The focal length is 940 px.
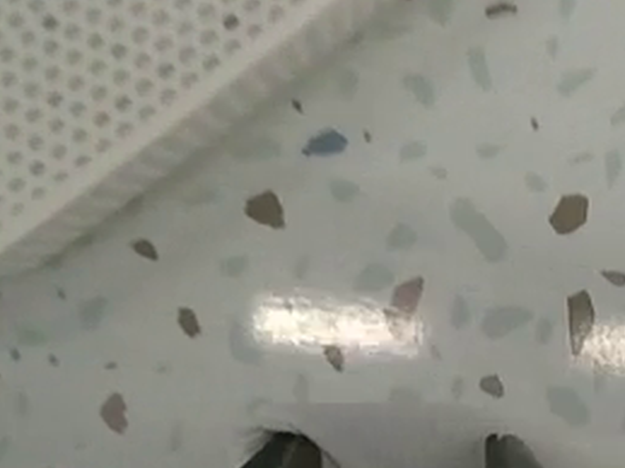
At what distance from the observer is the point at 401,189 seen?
1.330 ft

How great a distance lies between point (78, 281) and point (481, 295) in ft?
0.580

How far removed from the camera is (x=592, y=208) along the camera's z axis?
38.6 cm

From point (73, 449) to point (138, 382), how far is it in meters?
0.040

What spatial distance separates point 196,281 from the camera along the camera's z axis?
418 millimetres

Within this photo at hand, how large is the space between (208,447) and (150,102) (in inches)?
6.02

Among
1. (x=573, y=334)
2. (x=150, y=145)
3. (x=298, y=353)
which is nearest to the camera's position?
(x=150, y=145)

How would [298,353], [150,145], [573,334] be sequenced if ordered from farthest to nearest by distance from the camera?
[298,353]
[573,334]
[150,145]

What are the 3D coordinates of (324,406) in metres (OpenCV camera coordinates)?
(0.006, 0.073, 0.396)

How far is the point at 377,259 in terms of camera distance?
1.320ft

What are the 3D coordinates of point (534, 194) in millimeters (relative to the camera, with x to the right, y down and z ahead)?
(94, -17, 392)

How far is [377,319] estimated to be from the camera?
0.398m

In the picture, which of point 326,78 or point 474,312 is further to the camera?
point 326,78

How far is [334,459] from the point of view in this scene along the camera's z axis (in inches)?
15.39

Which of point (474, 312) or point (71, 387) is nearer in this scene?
point (474, 312)

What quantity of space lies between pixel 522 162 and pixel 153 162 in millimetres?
151

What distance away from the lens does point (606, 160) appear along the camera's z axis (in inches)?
15.27

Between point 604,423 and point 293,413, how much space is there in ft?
0.426

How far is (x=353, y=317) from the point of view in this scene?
400 mm

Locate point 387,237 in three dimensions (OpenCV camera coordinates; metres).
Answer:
(0.032, 0.002, 0.403)

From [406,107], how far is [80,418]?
0.638 ft

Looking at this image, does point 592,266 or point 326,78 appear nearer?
point 592,266

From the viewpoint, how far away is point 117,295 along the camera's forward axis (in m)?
0.425
